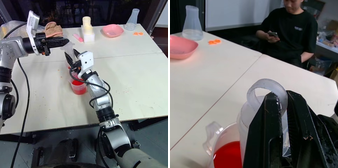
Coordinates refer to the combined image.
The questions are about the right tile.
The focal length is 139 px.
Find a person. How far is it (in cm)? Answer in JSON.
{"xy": [292, 31], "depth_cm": 116.0}
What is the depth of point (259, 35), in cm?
123.0
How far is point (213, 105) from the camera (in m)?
0.363
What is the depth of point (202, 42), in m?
0.633
